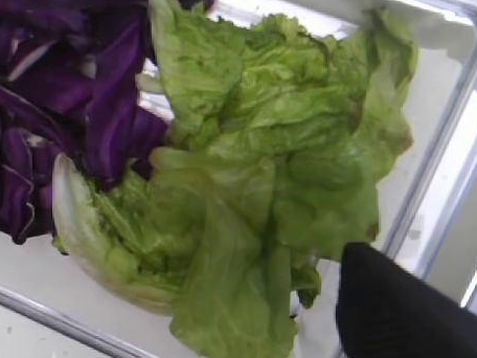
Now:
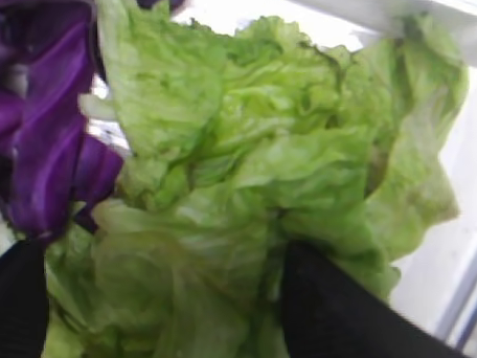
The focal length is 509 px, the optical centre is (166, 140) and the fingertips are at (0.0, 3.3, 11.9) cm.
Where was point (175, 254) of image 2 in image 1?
[208, 185]
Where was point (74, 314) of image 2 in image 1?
[131, 239]
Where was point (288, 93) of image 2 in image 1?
[289, 68]
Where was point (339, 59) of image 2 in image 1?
[328, 45]
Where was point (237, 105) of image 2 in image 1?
[253, 78]
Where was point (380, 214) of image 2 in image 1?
[361, 148]
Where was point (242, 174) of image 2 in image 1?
[255, 119]
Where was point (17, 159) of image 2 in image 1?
[88, 124]
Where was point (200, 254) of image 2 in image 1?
[226, 186]
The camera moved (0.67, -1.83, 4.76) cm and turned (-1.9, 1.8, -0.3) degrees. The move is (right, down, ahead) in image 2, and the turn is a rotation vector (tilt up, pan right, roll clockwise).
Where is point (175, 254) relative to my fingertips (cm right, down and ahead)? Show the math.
In image 1: (208, 185)
Lens distortion: small
Corrected for the turn = (208, 185) rotated by (1.9, -1.8, 0.3) degrees = (192, 168)
Shift in y = 168 − 254 = -86 px
Pixels from centre = 168 − 140 = 28 px
Depth = (focal length × move down − pixels from centre × move ahead) ÷ shift = (509 × (-1.83) − 28 × 4.76) ÷ (-86) = (-931.47 − 133.28) ÷ (-86) = -1064.75 ÷ (-86) = 12.4 cm
Right of the camera = (x − centre x) × depth ÷ focal length = (175 − 166) × 12.4 ÷ 509 = 0.2 cm
Down from the camera = (y − centre y) × depth ÷ focal length = (254 − 140) × 12.4 ÷ 509 = 2.8 cm
Offset = (right, down, depth) − fingertips = (0.2, 2.8, 12.4) − (0.0, 3.3, 11.9) = (0.2, -0.5, 0.5) cm
If I closed now, would that point be between the fingertips? maybe
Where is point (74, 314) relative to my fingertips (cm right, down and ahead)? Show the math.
In image 1: (131, 239)
Lens distortion: small
Corrected for the turn = (131, 239) rotated by (1.9, -1.8, 0.3) degrees = (115, 222)
Shift in y = 222 − 314 = -92 px
Pixels from centre = 222 − 140 = 82 px
Depth = (focal length × move down − pixels from centre × move ahead) ÷ shift = (509 × (-1.83) − 82 × 4.76) ÷ (-92) = (-931.47 − 390.32) ÷ (-92) = -1321.79 ÷ (-92) = 14.4 cm
Right of the camera = (x − centre x) × depth ÷ focal length = (74 − 166) × 14.4 ÷ 509 = -2.6 cm
Down from the camera = (y − centre y) × depth ÷ focal length = (314 − 140) × 14.4 ÷ 509 = 4.9 cm
Offset = (right, down, depth) − fingertips = (-2.6, 4.9, 14.4) − (0.0, 3.3, 11.9) = (-2.6, 1.6, 2.5) cm
If I closed now, would that point be between the fingertips? no
